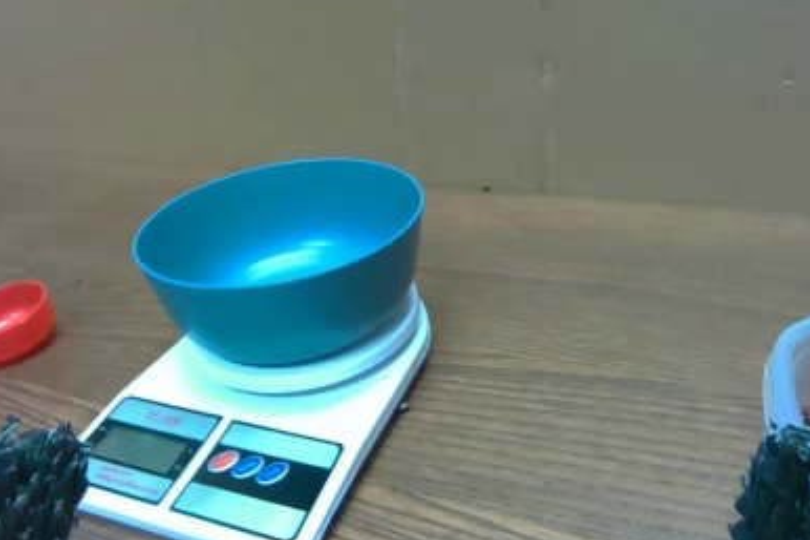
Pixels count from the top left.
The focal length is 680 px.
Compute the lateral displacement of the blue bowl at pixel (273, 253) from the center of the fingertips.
Left: 10.3 centimeters.
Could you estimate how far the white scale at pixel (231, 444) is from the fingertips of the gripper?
28.1 centimeters.
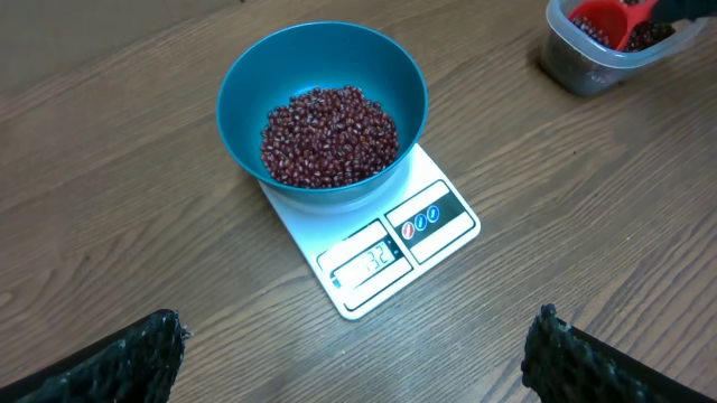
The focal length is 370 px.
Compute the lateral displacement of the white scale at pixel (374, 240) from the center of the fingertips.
Right: 1.4 centimeters.
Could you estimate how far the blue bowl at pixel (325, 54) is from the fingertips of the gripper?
30.6 centimeters.
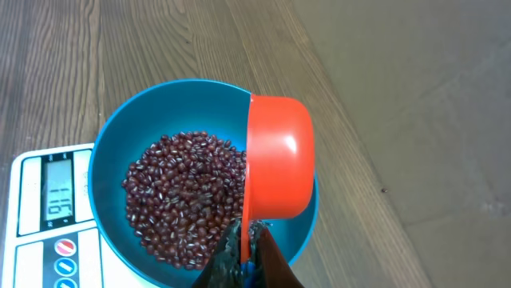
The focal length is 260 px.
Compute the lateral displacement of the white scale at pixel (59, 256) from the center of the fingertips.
Left: 14.9 centimeters.
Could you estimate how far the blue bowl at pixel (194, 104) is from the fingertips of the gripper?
17.3 centimeters.
